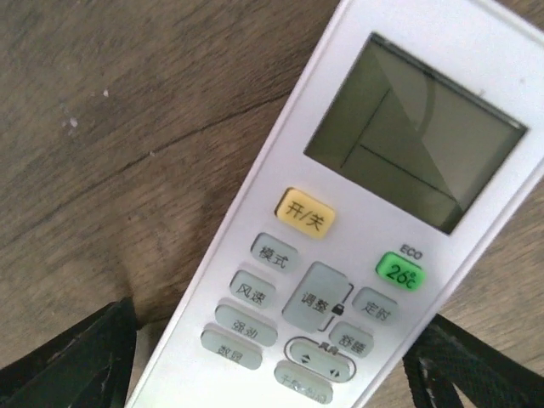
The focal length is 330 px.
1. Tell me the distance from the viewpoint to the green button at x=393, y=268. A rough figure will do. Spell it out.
Seven centimetres
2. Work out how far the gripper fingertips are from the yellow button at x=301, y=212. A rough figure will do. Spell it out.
Four centimetres
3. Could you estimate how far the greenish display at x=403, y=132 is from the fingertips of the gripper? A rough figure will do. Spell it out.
Six centimetres
